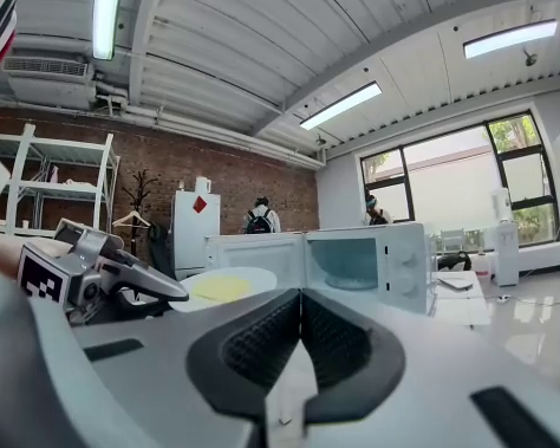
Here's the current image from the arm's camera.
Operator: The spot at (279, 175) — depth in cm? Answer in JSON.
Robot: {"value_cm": 326}
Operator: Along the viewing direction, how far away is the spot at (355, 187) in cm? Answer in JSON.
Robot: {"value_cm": 311}
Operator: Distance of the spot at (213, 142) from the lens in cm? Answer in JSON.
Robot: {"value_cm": 251}
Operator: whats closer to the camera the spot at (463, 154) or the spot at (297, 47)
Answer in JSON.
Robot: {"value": "spot at (297, 47)"}
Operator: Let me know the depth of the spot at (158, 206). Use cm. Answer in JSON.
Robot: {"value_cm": 208}
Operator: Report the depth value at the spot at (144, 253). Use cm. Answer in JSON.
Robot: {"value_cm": 195}
